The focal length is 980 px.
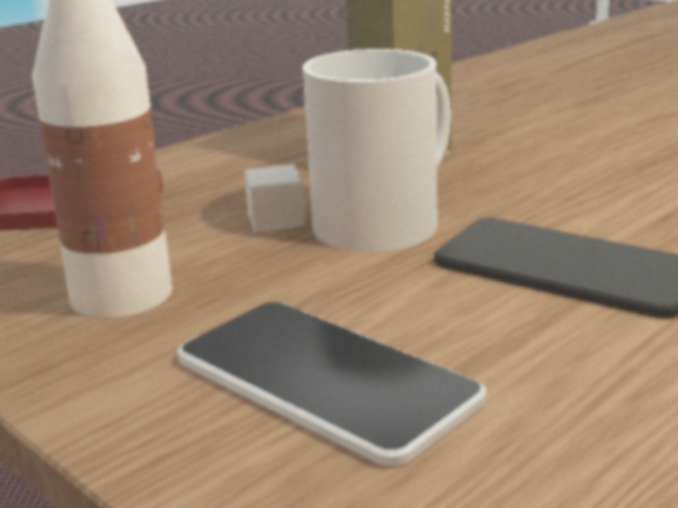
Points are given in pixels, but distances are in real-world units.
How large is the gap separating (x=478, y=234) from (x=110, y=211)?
23.6cm

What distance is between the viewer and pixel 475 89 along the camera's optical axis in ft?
3.276

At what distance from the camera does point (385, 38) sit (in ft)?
2.307

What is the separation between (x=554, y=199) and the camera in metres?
0.713

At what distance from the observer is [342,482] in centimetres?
42.6

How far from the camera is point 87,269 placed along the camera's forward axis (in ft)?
1.856

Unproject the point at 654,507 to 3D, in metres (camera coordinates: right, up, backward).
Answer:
(0.129, -0.103, -0.401)

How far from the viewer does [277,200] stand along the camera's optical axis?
0.672m

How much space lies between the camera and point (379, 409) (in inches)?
18.13

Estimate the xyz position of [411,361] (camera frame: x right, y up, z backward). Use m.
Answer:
(0.037, -0.054, -0.498)

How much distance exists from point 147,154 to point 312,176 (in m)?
0.131

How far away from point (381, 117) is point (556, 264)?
0.460ft

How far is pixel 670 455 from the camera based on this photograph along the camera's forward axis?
0.431m

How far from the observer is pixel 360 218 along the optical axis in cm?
63.5

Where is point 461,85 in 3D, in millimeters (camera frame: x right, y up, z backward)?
(127, 175, -1014)
